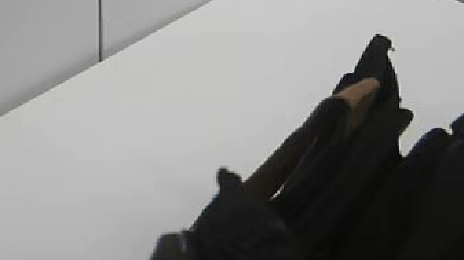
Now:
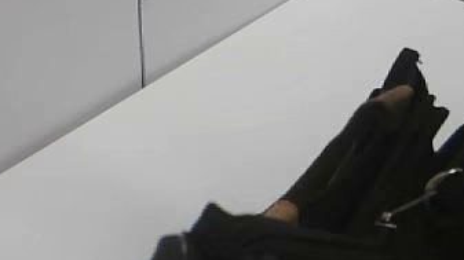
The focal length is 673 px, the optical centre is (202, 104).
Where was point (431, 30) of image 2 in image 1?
[399, 20]
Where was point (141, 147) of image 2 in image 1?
[96, 124]
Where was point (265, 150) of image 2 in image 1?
[226, 132]
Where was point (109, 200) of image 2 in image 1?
[61, 178]
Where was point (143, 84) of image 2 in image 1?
[101, 57]
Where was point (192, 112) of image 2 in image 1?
[151, 89]
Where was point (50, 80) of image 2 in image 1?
[1, 49]
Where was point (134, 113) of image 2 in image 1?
[90, 88]
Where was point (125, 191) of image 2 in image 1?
[79, 170]
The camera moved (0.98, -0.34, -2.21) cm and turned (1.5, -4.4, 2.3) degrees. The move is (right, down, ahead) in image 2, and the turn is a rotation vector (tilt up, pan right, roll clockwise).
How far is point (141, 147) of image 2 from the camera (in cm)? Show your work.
Match in image 1: (96, 124)
Lens distortion: small
Corrected for the turn = (96, 124) rotated by (-1.5, 4.4, -2.3) degrees = (150, 145)
Disparity in x = 150 - 141 = 9 px, too small to triangulate
Estimated depth: about 55.4 cm
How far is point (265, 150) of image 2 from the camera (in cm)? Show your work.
Match in image 1: (226, 132)
Lens distortion: small
Corrected for the turn = (226, 132) rotated by (-1.5, 4.4, -2.3) degrees = (280, 148)
Disparity in x = 280 - 265 = 15 px
Pixels from centre = 280 - 202 = 78 px
Depth = (focal length * move right - pixels from centre * move ahead) / disparity = (673 * 0.98 - 78 * (-2.21)) / 15 = (659.54 - (-172.38)) / 15 = 831.92 / 15 = 55.5 cm
